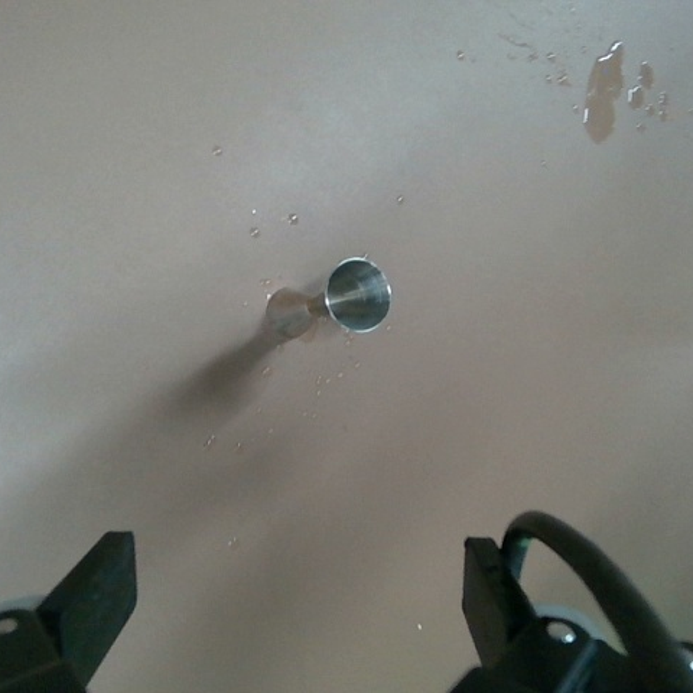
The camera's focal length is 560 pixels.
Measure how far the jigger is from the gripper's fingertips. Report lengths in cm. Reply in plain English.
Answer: 24.0 cm from the fingertips.
